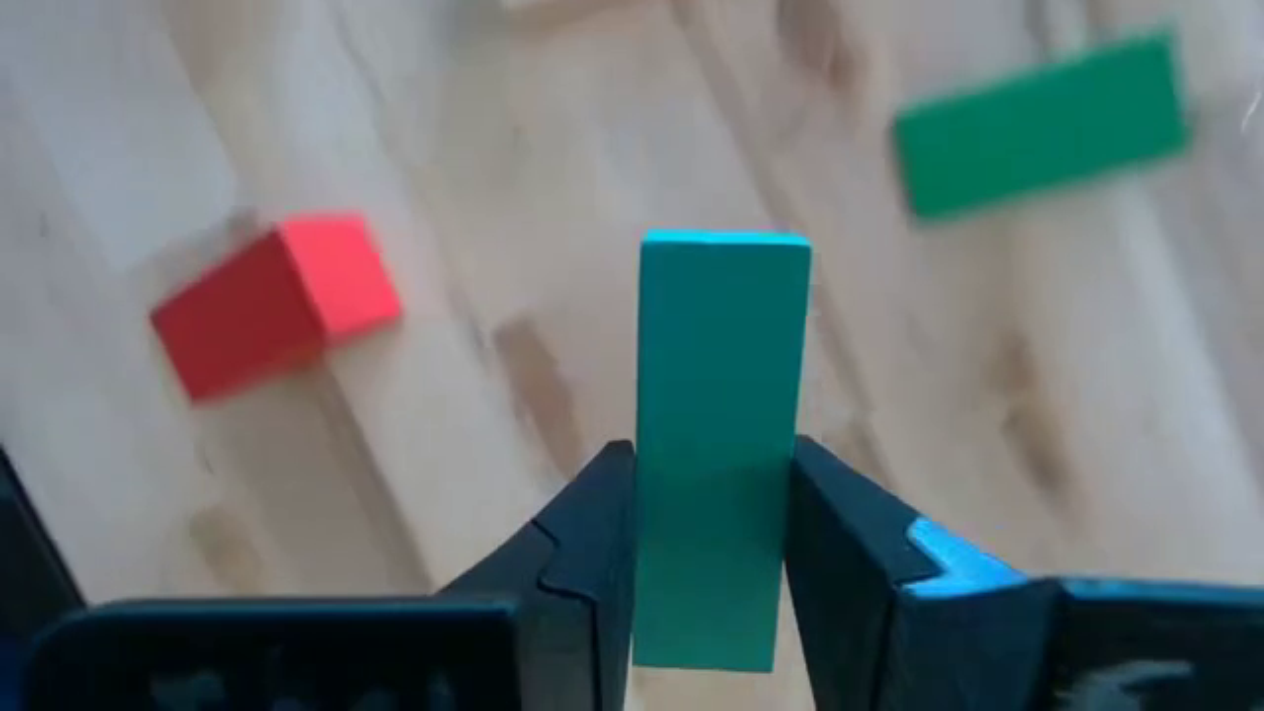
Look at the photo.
Q: Tracing a straight line with your finger from the green block at pixel [1041, 123] toward the red block at pixel [279, 303], do you move right or left?
A: left
Q: If the picture were rotated 90 degrees clockwise, would the red block at pixel [279, 303] appear above or below the teal-green block at pixel [721, 435]?
A: above
Q: If the green block at pixel [1041, 123] were shoved straight away from the teal-green block at pixel [721, 435], which way would it slide in the camera's view, left or right?
A: right
Q: If the items were numbered upward starting from the bottom of the picture, which of the green block at pixel [1041, 123] or the teal-green block at pixel [721, 435] gets the smaller number?
A: the teal-green block
Q: Someone ordered these by distance from the lens, farthest first: the teal-green block at pixel [721, 435], then the green block at pixel [1041, 123]. Is that correct or wrong?
A: wrong
